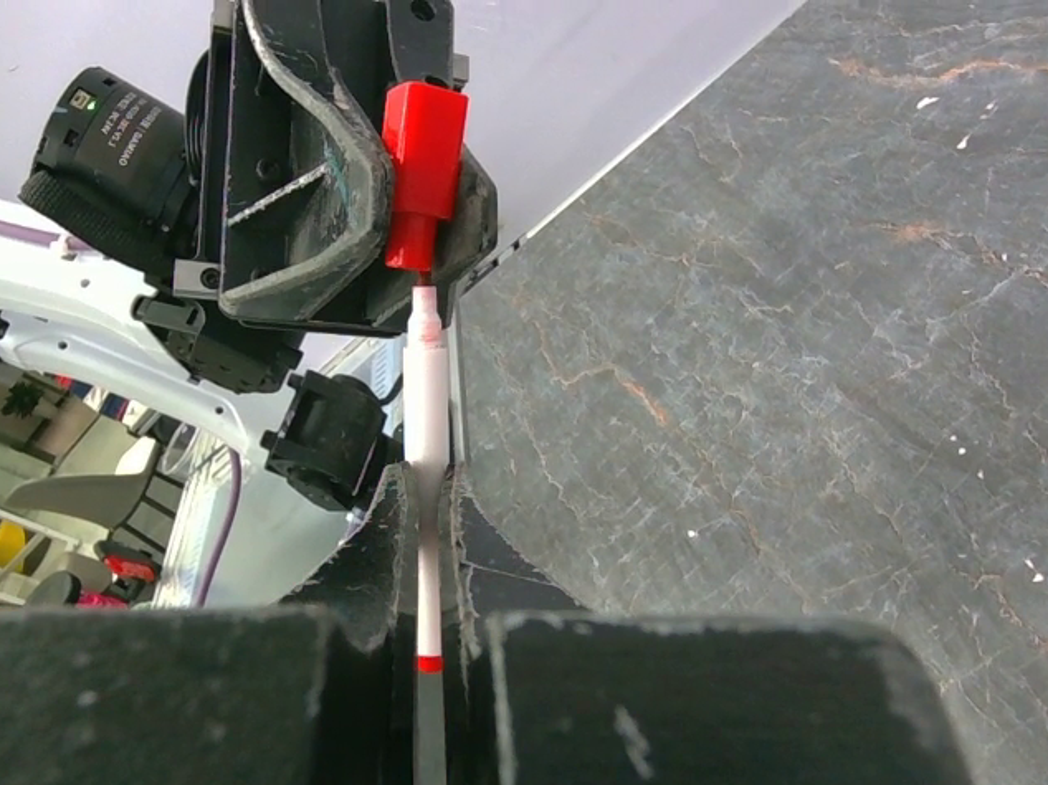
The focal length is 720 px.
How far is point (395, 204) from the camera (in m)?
0.133
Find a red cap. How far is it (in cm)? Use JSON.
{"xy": [427, 108], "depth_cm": 13.1}
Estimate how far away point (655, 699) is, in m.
0.032
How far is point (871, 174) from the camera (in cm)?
41.9
